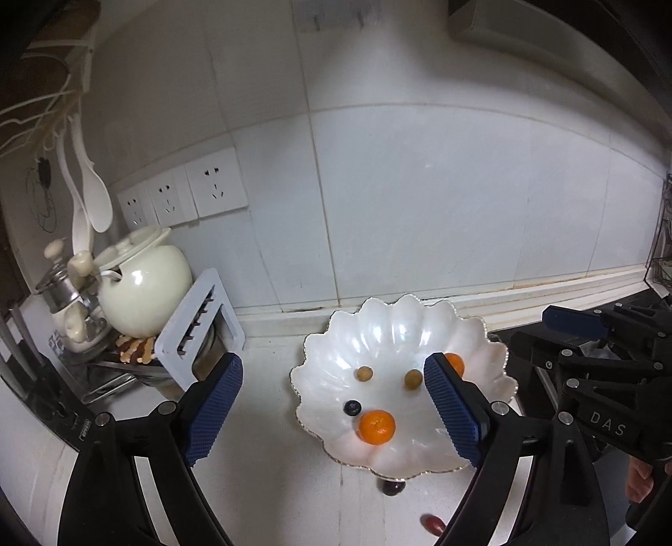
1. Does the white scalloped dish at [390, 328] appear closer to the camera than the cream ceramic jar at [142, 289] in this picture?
nope
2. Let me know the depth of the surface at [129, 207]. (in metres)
about 0.336 metres
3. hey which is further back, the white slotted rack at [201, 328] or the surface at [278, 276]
the surface at [278, 276]
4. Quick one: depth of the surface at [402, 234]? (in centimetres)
about 36.9 centimetres
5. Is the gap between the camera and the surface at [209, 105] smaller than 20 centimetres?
nope
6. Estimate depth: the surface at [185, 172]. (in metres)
about 0.312 metres
